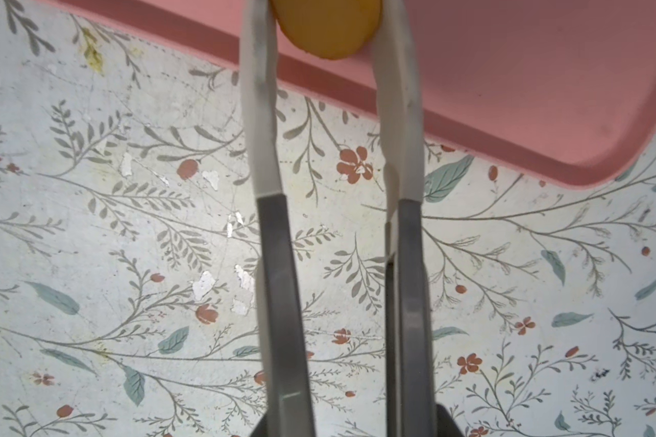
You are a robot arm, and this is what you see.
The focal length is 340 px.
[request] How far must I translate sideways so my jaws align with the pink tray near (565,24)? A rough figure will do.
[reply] right: 0.09 meters
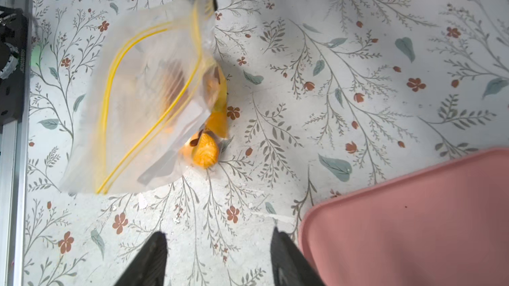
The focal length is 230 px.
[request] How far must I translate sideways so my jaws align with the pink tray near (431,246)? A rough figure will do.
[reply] right: 0.18 meters
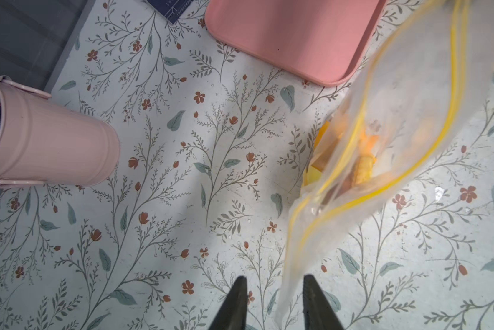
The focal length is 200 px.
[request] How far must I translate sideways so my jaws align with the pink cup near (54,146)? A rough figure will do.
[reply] left: 0.23 meters
